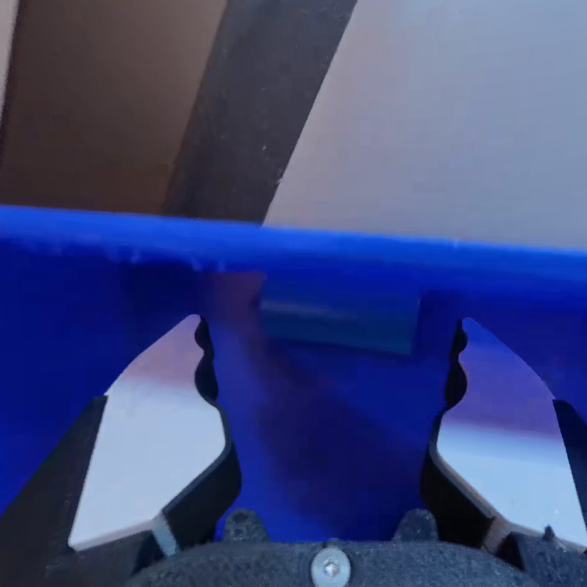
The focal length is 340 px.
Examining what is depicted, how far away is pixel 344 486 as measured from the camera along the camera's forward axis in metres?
0.169

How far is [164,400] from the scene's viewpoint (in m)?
0.086

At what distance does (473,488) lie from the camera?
0.186 ft

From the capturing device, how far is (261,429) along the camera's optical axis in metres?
0.178

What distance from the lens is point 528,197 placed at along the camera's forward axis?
0.428 ft

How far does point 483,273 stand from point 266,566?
57mm

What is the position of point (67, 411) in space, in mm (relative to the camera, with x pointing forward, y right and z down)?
(151, -94, 52)

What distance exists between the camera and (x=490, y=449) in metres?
0.064

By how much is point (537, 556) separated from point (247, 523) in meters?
0.048

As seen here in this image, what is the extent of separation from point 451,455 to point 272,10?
171 millimetres

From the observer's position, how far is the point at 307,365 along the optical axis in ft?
0.544

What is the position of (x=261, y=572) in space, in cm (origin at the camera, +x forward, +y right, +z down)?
(4.5, -0.4, 4.1)

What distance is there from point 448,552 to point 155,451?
0.194 ft

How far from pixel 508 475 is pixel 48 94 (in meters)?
0.233

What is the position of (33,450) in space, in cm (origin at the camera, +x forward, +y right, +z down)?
(13.6, -9.8, 6.2)

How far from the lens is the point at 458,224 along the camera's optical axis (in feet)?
0.456

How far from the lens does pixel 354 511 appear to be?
16.9 centimetres

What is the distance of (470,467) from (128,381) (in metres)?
0.086
